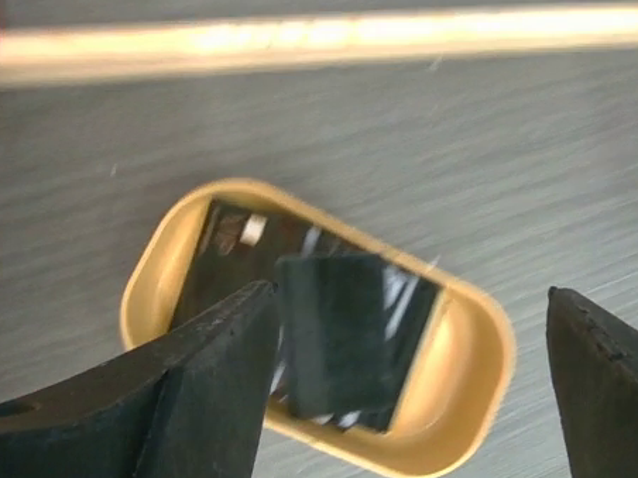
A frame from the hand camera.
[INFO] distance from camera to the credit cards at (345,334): 31.0cm
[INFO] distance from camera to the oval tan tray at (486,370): 32.6cm
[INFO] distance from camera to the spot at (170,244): 31.9cm
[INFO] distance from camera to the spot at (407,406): 33.8cm
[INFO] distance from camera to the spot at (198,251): 32.0cm
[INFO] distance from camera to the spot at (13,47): 29.4cm
